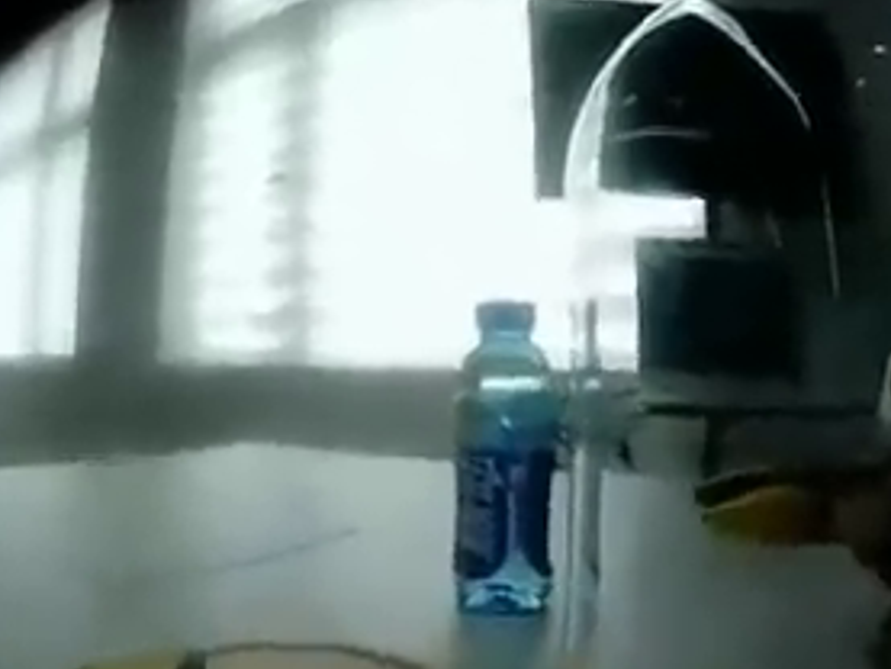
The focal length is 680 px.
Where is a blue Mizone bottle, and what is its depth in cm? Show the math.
Position in the image: (509, 406)
Edges: (458, 458), (554, 458)
Size in the image = 554 − 458 = 96 px
Physical size ≈ 6.7 cm
Depth = focal length × physical size ÷ size in the image = 680 × 6.7 ÷ 96 = 47.5 cm
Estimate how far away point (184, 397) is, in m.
2.40
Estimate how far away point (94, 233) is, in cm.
277.5
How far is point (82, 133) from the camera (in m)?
2.91
